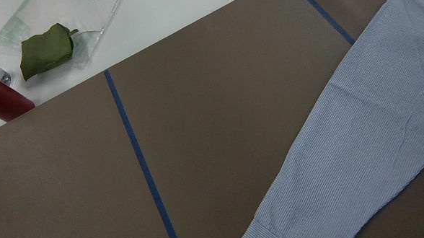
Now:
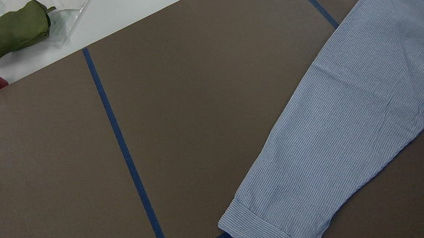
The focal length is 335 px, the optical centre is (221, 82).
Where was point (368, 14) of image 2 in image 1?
[385, 29]
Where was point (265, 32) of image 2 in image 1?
[281, 50]
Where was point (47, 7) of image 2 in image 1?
[70, 30]
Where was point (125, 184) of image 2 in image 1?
[147, 205]
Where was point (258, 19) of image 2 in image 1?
[274, 38]
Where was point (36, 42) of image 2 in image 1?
[60, 63]
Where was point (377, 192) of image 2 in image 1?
[399, 213]
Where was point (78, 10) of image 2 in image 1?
[100, 32]
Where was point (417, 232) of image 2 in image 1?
out of view
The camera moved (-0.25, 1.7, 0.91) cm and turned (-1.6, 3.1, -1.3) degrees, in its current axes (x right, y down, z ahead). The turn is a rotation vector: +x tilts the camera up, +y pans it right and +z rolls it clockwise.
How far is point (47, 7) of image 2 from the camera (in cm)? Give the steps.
Same point in image 1: (70, 30)
Lens distortion: small
Without the rotation = (70, 30) rotated by (1.6, -3.1, 1.3) degrees = (48, 15)
Parallax in y = 15 - 7 = 8 px, too small to triangulate
Estimated depth ~ 80.9 cm
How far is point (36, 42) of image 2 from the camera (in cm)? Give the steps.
Same point in image 1: (60, 63)
Lens distortion: small
Without the rotation = (60, 63) rotated by (1.6, -3.1, 1.3) degrees = (37, 49)
Parallax in y = 49 - 42 = 7 px, too small to triangulate
Estimated depth ~ 75.2 cm
